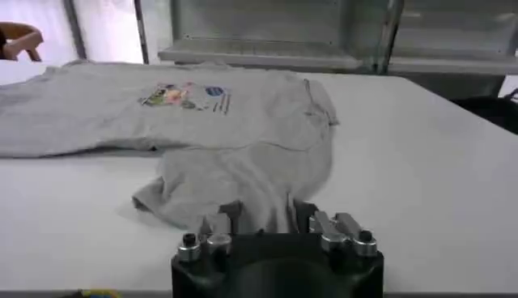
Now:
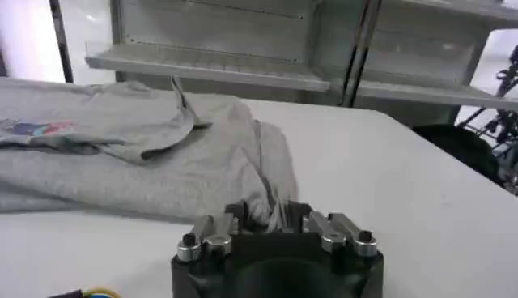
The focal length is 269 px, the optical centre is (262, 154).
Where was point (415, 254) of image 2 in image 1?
[397, 142]
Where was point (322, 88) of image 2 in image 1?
[354, 66]
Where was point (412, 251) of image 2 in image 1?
[395, 141]
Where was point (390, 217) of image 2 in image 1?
[386, 128]
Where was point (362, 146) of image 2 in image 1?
[377, 96]
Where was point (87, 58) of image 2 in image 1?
[159, 53]
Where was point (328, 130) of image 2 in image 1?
[352, 88]
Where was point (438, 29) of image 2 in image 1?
[477, 0]
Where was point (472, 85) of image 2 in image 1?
[516, 55]
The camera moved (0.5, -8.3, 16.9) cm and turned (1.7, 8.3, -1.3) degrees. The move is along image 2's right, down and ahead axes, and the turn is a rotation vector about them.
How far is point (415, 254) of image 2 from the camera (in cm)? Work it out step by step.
Match in image 1: (397, 142)
Lens distortion: small
Without the rotation = (397, 142) rotated by (-1.7, -8.3, 1.3) degrees = (351, 153)
Shift in y = 153 - 254 = -101 px
Pixels from centre = 153 - 154 = -1 px
Depth = (focal length * move down - pixels from centre * move ahead) / shift = (269 * (-8.3) - (-1) * 16.9) / (-101) = (-2232.7 - (-16.9)) / (-101) = -2215.8 / (-101) = 21.9 cm
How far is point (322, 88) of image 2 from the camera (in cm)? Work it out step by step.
Match in image 1: (354, 66)
Lens distortion: small
Without the rotation = (354, 66) rotated by (-1.7, -8.3, 1.3) degrees = (313, 79)
Shift in x = 313 - 322 = -9 px, too small to triangulate
Depth ≈ 110.1 cm
